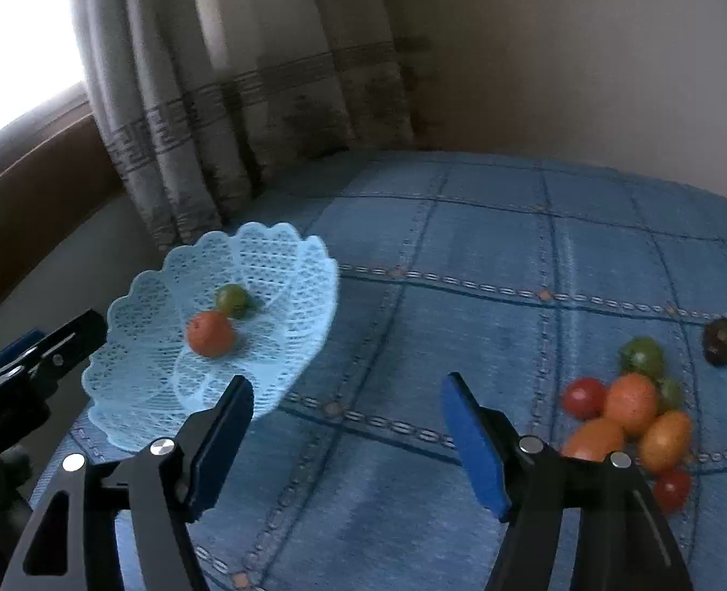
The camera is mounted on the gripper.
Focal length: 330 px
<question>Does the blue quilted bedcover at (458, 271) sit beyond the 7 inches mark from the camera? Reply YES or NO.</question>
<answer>YES</answer>
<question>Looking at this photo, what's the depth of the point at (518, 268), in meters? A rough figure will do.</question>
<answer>It's 0.26 meters away.</answer>
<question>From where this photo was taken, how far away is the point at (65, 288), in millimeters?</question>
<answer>Close to 272 millimeters.</answer>
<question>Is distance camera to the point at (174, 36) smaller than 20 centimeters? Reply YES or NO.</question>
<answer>NO</answer>
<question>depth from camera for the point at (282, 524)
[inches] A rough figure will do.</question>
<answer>About 6 inches from the camera.</answer>
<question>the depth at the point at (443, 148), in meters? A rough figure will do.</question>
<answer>Somewhere near 1.07 meters.</answer>
